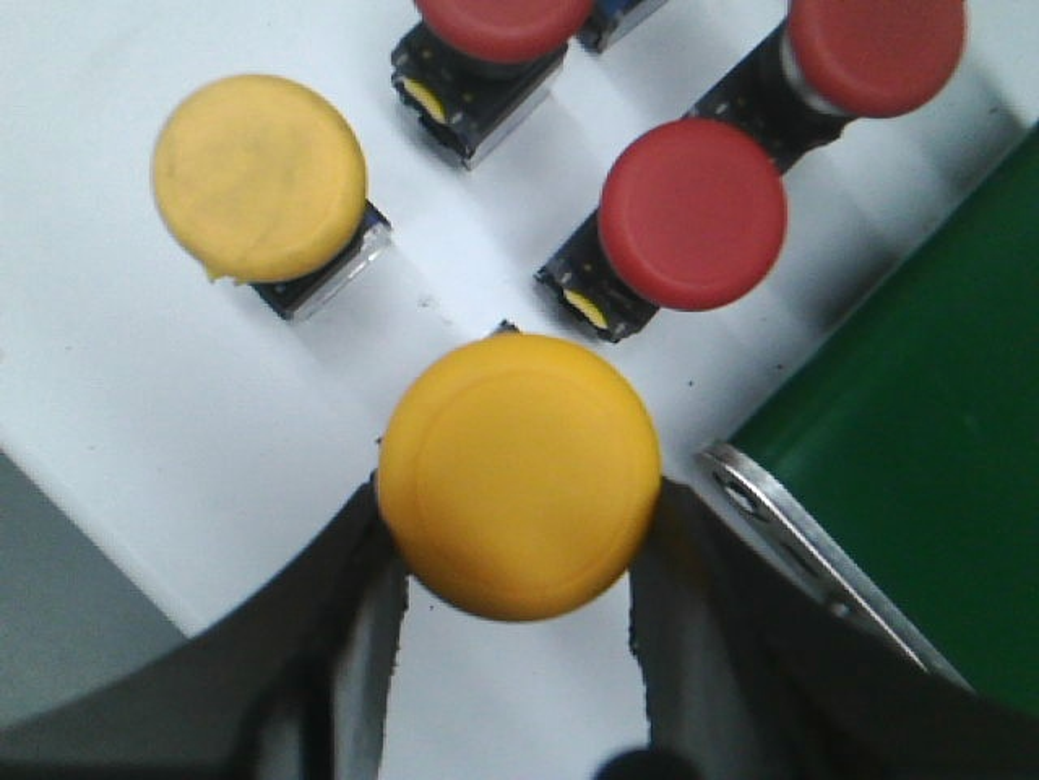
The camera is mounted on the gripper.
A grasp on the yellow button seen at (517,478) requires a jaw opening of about 4.0 centimeters.
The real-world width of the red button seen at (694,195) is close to 3.7 centimeters.
